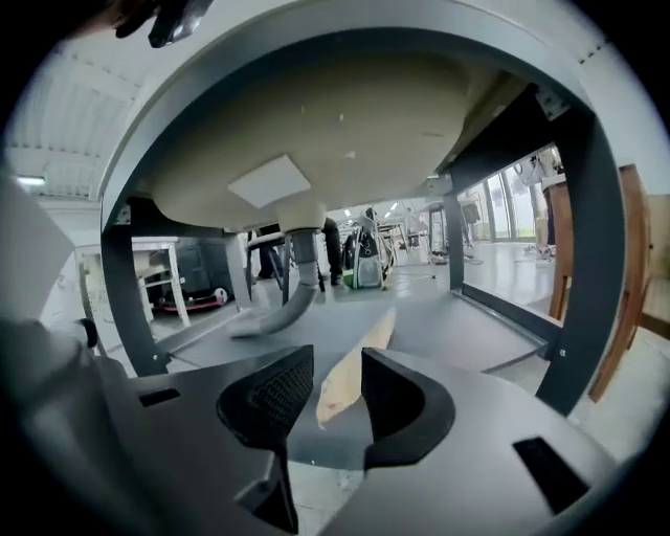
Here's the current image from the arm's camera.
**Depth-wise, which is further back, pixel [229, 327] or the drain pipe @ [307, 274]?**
Pixel [229, 327]

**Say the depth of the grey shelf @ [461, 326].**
Roughly 0.21 meters

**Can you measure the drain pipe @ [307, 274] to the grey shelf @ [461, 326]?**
Roughly 0.27 meters

